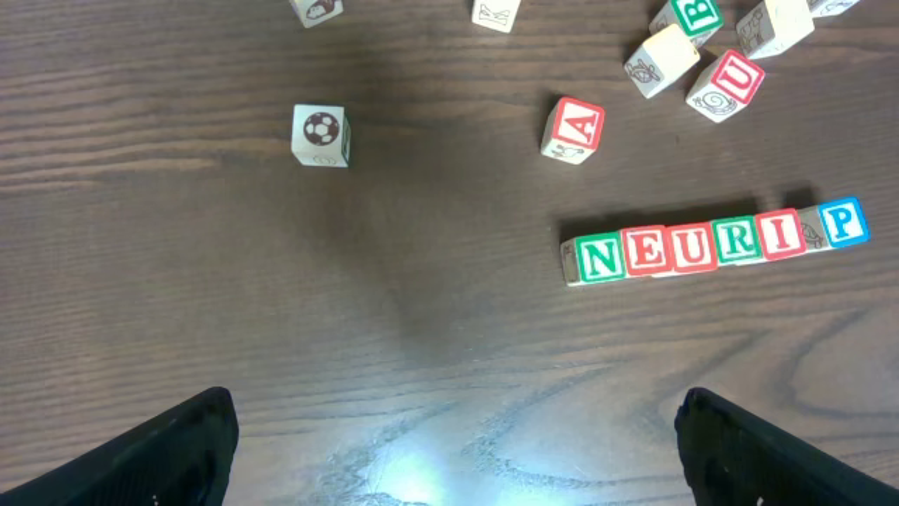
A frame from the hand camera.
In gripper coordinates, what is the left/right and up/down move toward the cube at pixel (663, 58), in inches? Right: 5.5 in, up: 2.2 in.
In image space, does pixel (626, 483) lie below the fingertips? Yes.
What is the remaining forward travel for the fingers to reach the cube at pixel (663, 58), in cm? ~25.4 cm.
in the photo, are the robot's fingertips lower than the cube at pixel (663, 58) Yes.
